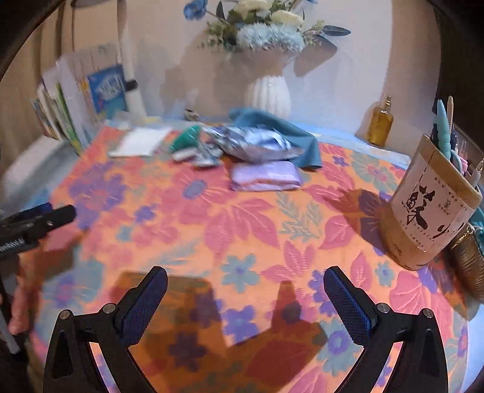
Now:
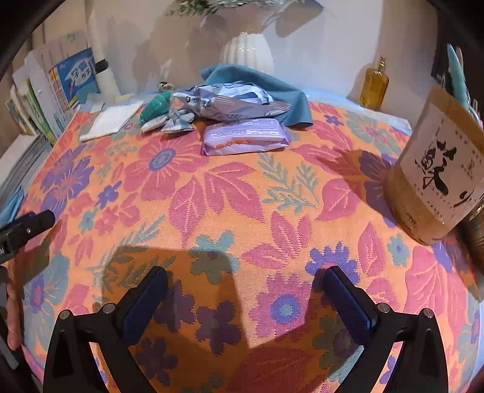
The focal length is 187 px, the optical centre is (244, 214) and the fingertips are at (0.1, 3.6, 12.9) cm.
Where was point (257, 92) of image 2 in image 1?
[277, 138]
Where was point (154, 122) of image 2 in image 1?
[184, 152]
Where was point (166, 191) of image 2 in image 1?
[200, 218]
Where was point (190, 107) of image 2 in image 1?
[218, 144]
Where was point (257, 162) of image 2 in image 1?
[275, 200]
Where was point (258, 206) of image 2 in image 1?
[274, 235]
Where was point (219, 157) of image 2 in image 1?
[244, 193]
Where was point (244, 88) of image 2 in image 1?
[267, 134]
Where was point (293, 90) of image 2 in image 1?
[307, 136]
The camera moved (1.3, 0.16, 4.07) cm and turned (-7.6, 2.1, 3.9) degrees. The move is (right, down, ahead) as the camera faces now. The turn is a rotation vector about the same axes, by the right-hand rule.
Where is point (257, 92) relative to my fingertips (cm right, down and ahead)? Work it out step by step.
In image 1: (277, 138)
Lens distortion: too large to triangulate
Depth ≈ 16.4 cm
Right of the camera ≈ 1.3 cm
Down from the camera ≈ -12.7 cm
From the fingertips = (right, down, depth) - fingertips = (1.3, -12.7, 16.4) - (0.1, 3.6, 12.9) = (1.2, -16.3, 3.5) cm
Between the fingers? no
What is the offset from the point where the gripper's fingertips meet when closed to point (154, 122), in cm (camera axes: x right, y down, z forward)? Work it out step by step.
In image 1: (184, 152)
Lens distortion: too large to triangulate
Depth ≈ 20.2 cm
Right of the camera ≈ -11.8 cm
Down from the camera ≈ -12.0 cm
From the fingertips = (right, down, depth) - fingertips = (-11.8, -12.0, 20.2) - (0.1, 3.6, 12.9) = (-11.9, -15.6, 7.3) cm
Between the fingers? no
